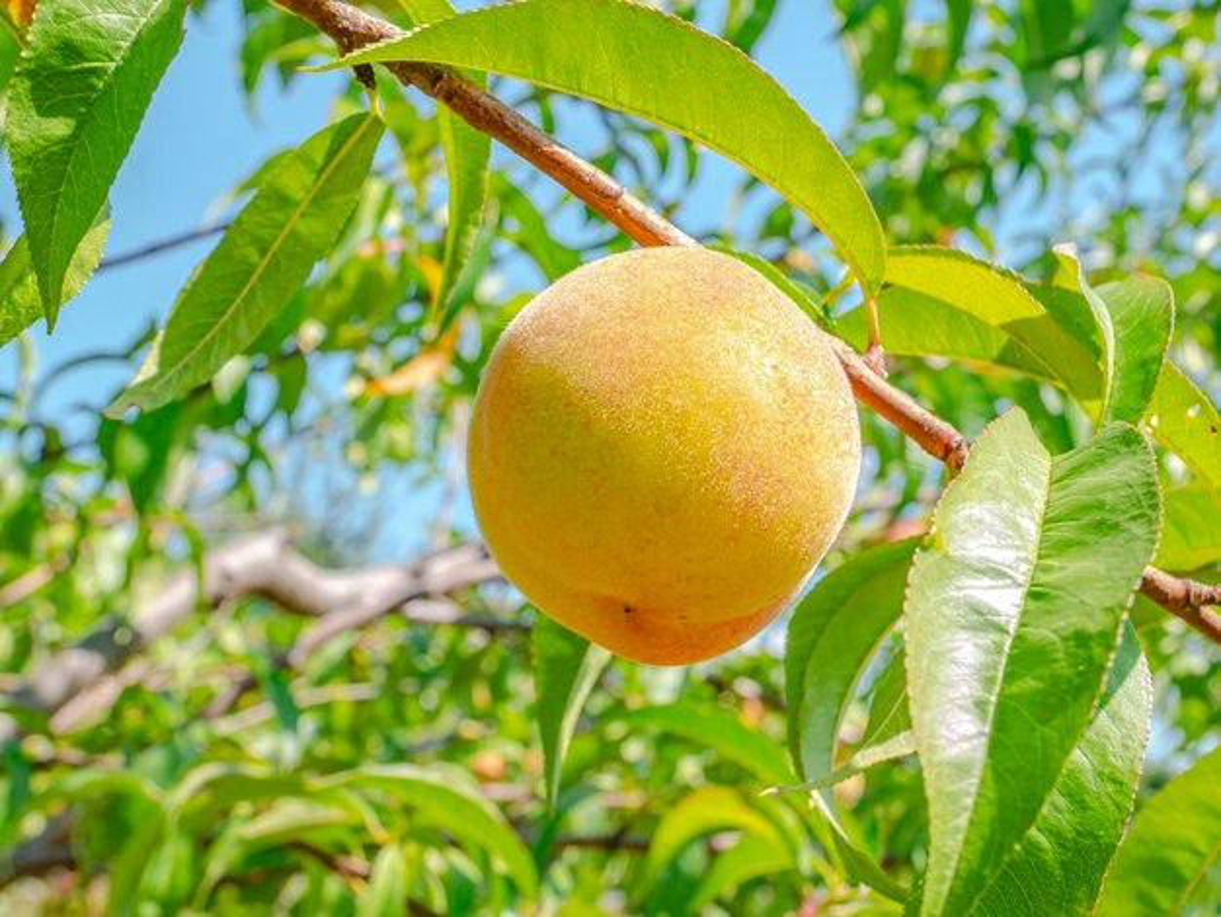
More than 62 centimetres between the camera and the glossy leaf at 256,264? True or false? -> false
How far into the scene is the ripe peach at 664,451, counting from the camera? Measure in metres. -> roughly 0.327 metres
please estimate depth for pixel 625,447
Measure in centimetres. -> roughly 32.6 centimetres
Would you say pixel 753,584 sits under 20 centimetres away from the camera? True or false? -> false
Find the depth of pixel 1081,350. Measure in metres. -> roughly 0.386 metres
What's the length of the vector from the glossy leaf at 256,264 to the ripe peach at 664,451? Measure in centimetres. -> roughly 12.4 centimetres
